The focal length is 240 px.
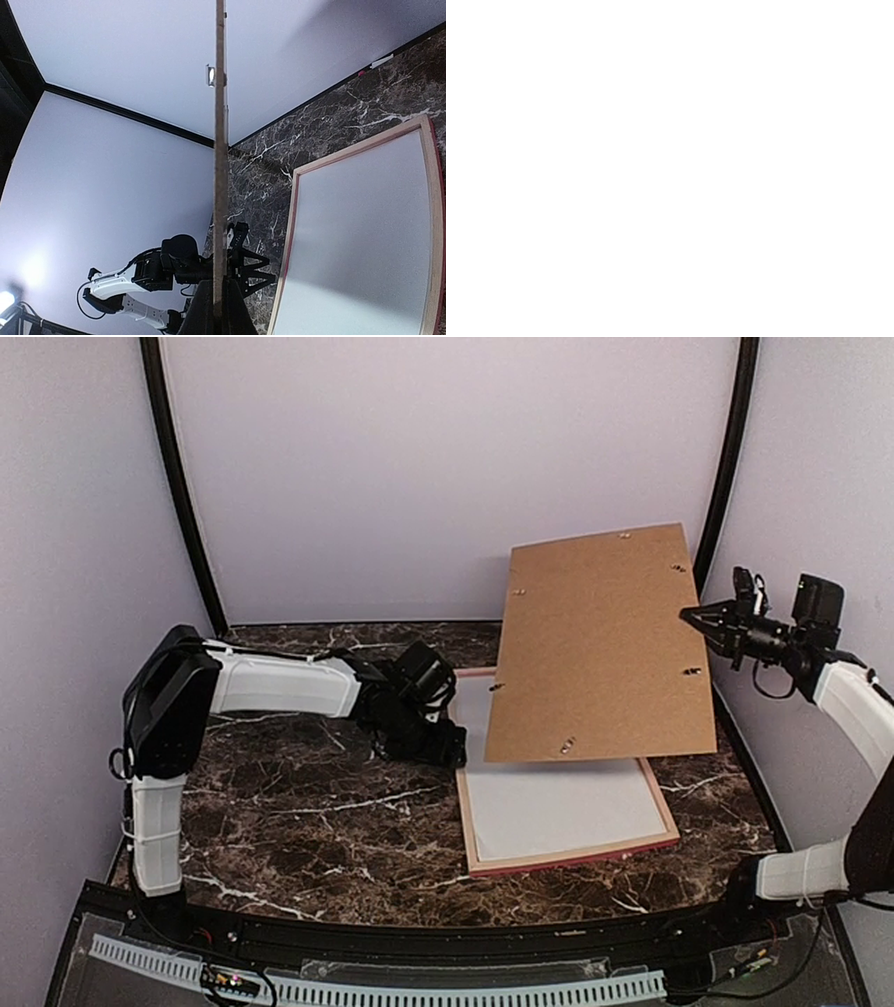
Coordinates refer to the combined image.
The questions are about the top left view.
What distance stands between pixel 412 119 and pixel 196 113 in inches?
29.21

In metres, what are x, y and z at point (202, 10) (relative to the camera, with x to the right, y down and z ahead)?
(-0.030, -0.334, 0.430)

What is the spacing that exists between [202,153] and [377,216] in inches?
34.45

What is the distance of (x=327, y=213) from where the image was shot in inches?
16.65

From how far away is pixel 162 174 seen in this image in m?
1.03

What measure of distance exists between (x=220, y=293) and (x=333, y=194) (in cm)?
41.5

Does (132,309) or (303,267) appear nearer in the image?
(303,267)

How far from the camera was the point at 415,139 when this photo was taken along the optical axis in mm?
278

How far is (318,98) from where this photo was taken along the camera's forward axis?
0.57 metres

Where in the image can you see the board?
[220,140]

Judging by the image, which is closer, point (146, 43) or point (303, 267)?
point (303, 267)

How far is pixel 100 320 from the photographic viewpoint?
79.8cm

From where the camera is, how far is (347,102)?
0.45 m

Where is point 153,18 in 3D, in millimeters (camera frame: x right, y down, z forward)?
(-149, -353, 476)

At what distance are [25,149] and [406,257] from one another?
4.135ft

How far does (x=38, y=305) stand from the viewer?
70.4 centimetres

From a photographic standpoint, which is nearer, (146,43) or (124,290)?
(124,290)

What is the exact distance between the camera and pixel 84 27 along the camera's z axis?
1.721 feet
